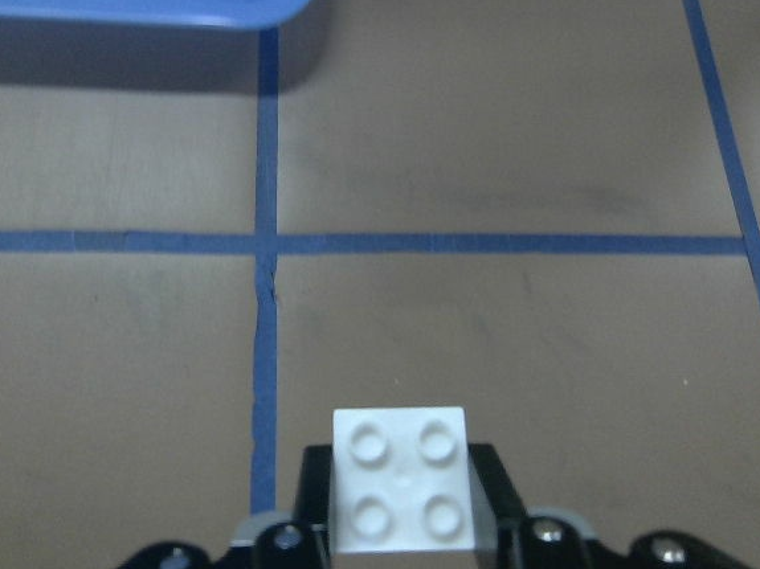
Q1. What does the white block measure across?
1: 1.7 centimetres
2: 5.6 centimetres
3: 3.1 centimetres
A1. 3

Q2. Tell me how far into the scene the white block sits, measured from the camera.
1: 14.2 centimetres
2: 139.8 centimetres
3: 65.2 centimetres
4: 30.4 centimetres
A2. 1

